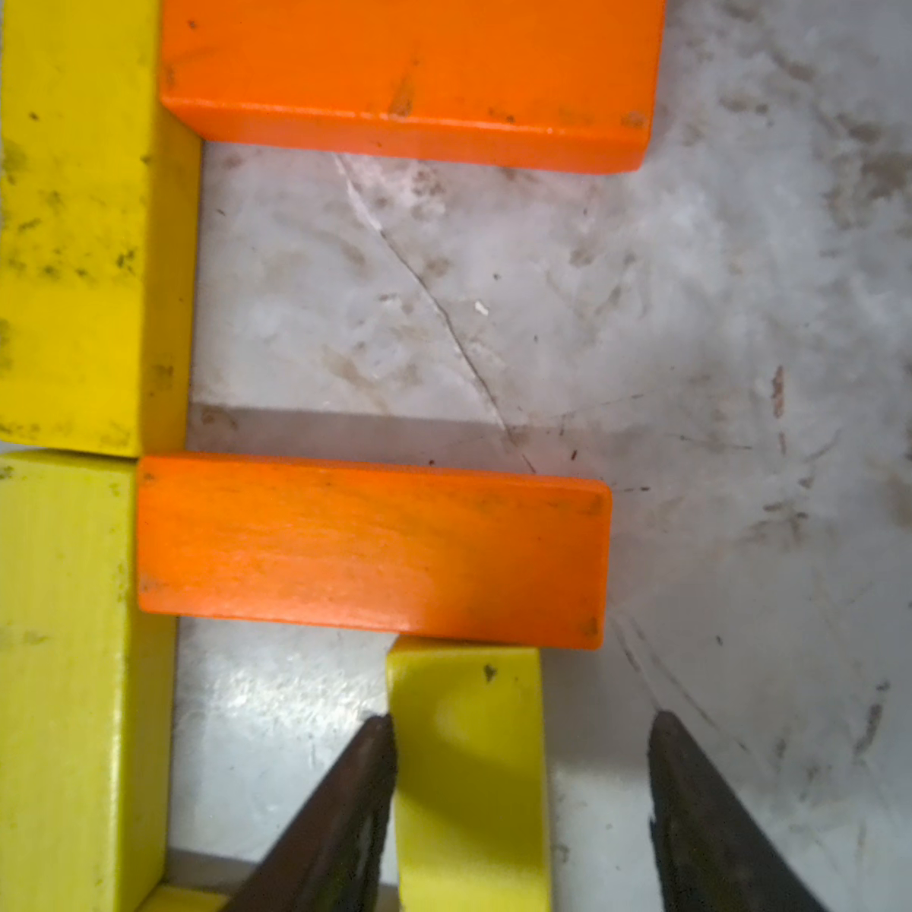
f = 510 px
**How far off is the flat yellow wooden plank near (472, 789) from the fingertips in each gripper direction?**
left: 1.0 cm, then down: 0.6 cm, then back: 0.4 cm

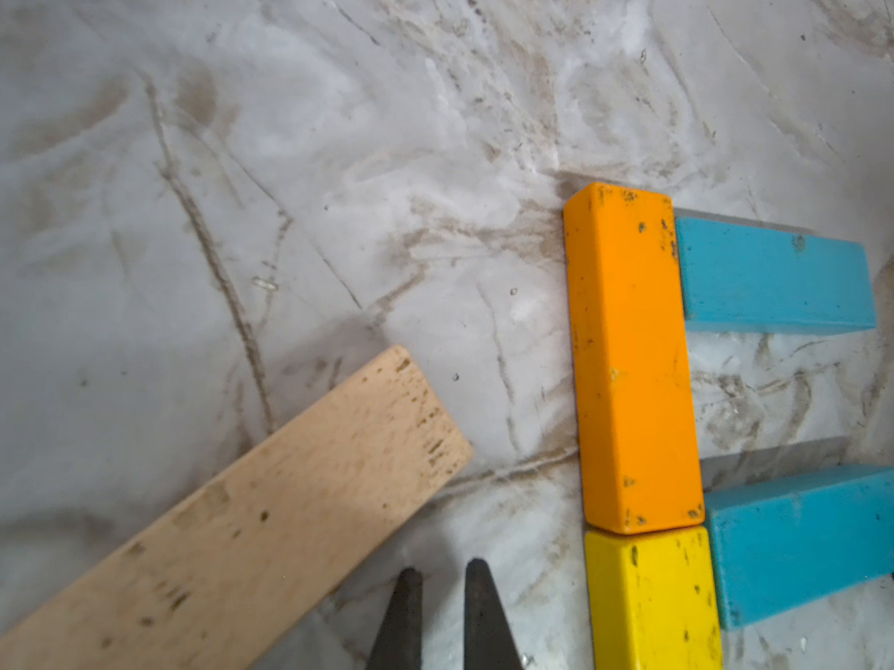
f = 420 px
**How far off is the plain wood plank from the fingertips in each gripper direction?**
left: 3.7 cm, then up: 2.5 cm, then back: 0.9 cm

